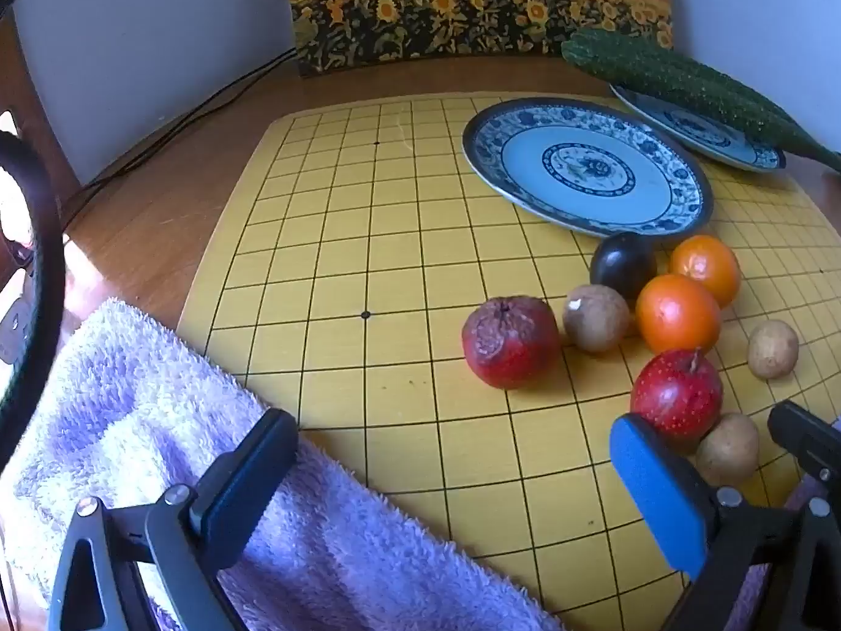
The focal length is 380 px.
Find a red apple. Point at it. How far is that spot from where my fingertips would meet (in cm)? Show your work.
Where the fingertips would meet: pixel (452, 404), depth ≈ 13.1 cm
Red apple: pixel (511, 338), depth ≈ 10.4 cm
Ahead = object depth - fingertip depth = 10.4 - 13.1 = -2.7 cm
Right of the fingertips ≈ 1.7 cm
Down from the fingertips ≈ -2.6 cm
Straight-line distance = √(ahead² + right² + down²) = √((-2.7)² + 1.7² + (-2.6)²) = 4.1 cm
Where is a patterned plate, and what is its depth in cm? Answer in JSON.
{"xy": [585, 166], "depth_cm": 19.7}
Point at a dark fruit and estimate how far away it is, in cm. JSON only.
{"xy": [623, 263], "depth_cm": 12.8}
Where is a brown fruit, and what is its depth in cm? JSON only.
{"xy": [773, 347], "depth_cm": 10.8}
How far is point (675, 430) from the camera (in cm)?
9.2
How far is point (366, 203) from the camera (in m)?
0.183
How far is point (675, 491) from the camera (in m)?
0.064
